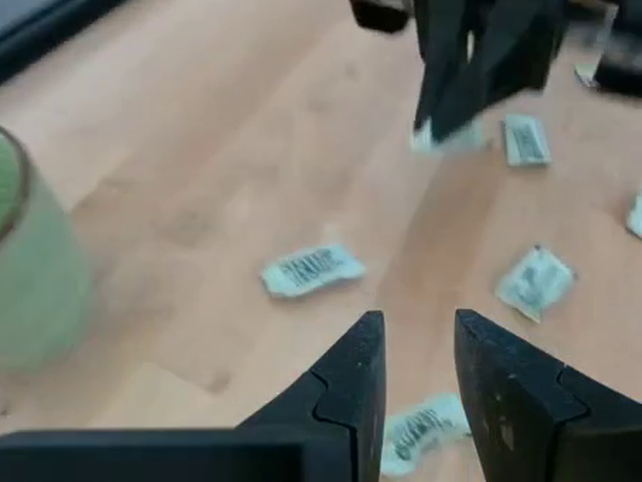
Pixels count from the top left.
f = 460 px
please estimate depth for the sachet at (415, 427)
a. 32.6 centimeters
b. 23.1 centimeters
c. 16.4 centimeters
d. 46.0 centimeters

b

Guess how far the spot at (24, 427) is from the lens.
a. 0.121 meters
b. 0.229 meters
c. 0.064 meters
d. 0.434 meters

b

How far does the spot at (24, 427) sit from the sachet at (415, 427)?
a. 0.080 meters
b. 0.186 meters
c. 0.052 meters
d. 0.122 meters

b

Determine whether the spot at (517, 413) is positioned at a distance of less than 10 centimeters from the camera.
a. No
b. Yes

b

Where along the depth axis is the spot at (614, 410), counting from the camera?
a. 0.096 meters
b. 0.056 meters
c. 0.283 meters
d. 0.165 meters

b

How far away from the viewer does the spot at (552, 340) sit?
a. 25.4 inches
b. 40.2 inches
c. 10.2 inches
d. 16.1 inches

c

